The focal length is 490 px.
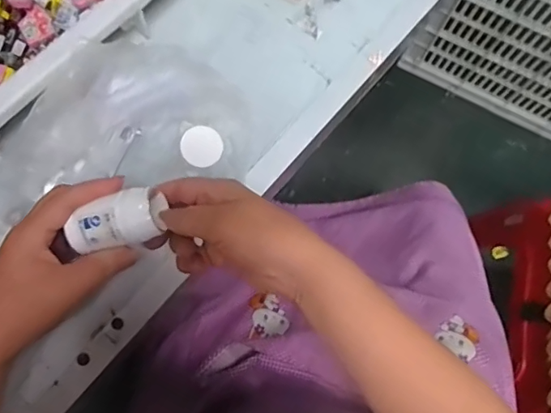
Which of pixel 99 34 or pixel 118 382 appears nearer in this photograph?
pixel 99 34

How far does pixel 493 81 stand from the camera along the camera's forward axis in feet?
3.712

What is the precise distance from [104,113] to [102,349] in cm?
20.0

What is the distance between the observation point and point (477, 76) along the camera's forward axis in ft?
3.726

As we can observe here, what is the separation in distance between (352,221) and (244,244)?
34.2 centimetres

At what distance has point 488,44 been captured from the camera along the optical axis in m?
1.026

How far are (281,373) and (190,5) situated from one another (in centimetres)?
36.2

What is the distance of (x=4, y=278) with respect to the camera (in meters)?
0.326

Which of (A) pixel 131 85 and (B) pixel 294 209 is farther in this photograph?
(B) pixel 294 209

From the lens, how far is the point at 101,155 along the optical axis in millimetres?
451

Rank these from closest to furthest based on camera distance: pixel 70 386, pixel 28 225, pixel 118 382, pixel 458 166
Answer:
pixel 28 225, pixel 70 386, pixel 118 382, pixel 458 166

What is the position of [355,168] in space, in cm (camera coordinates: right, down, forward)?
(18.0, -8.7, 111.3)

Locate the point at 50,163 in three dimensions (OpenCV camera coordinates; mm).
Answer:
(-192, -36, 424)

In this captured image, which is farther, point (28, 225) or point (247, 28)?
point (247, 28)

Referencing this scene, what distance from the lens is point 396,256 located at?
1.883 ft

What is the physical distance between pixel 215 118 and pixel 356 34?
169 millimetres

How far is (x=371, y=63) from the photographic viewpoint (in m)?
0.495

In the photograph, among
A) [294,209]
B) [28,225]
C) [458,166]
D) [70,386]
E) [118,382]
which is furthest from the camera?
[458,166]

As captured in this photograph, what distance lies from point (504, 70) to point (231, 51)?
83.1 cm

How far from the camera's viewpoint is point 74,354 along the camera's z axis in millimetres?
417

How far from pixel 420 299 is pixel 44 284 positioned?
1.133 feet

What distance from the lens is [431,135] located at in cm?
112.4

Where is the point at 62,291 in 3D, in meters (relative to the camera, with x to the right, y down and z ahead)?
(-0.145, 0.058, 0.337)
